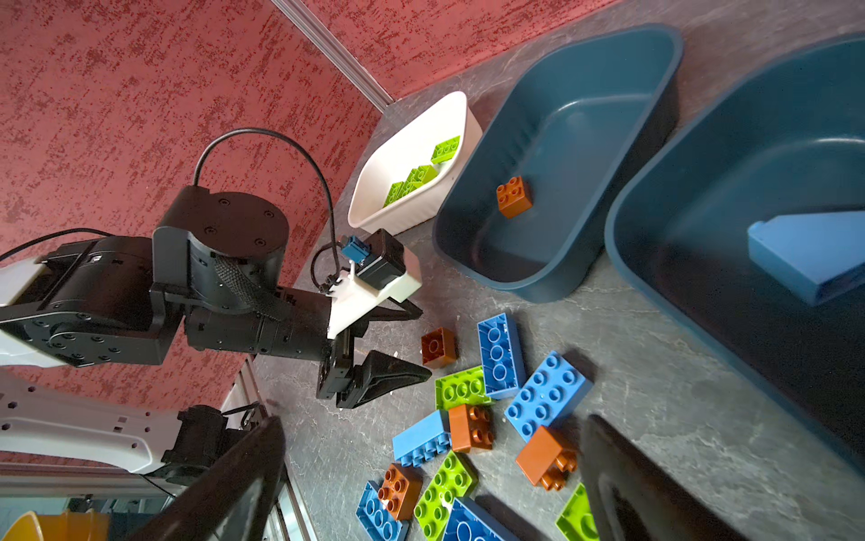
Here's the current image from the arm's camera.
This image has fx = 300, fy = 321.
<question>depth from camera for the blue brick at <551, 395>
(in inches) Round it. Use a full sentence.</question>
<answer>Looking through the camera, the blue brick at <551, 395> is about 9 in away.</answer>
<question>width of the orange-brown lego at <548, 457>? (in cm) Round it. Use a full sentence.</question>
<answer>A gripper closing on the orange-brown lego at <548, 457> needs an opening of about 4 cm.</answer>
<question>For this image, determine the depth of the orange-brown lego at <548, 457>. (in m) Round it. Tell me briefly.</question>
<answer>The orange-brown lego at <548, 457> sits 0.20 m from the camera.</answer>
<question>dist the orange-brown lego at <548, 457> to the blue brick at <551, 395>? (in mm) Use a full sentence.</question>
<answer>From the orange-brown lego at <548, 457> to the blue brick at <551, 395> it is 40 mm.</answer>
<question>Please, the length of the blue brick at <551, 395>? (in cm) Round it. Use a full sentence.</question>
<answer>A ruler laid along the blue brick at <551, 395> would read about 6 cm.</answer>
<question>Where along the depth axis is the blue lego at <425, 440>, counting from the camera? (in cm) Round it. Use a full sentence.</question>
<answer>The camera sees the blue lego at <425, 440> at a depth of 27 cm.</answer>
